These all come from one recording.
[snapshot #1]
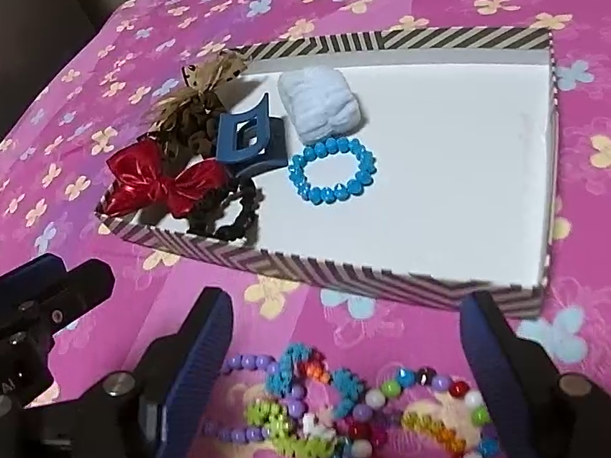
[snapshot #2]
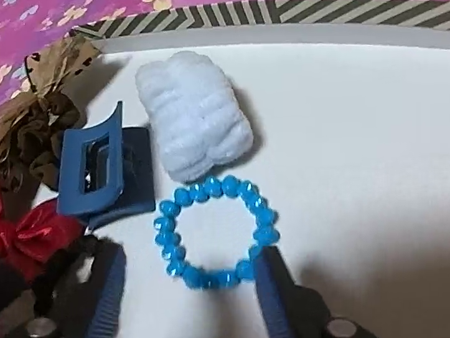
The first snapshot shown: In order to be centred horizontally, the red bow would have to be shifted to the right.
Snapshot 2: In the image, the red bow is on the left.
